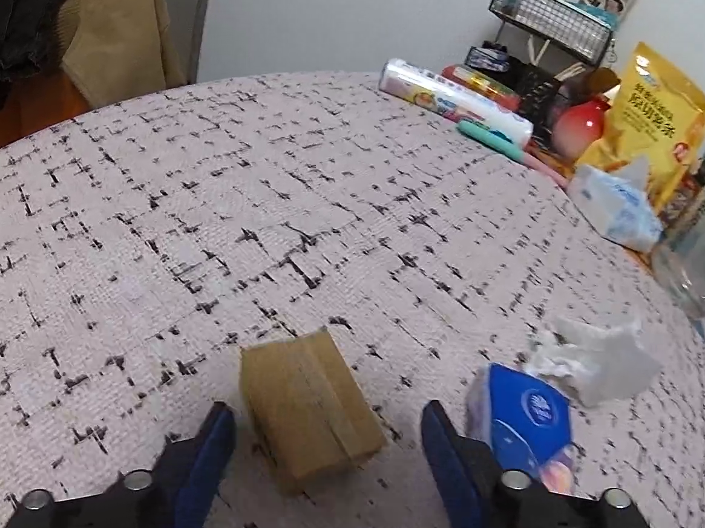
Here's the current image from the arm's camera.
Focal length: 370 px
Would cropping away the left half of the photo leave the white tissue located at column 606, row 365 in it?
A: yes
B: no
A: yes
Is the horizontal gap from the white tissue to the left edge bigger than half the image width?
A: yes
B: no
A: yes
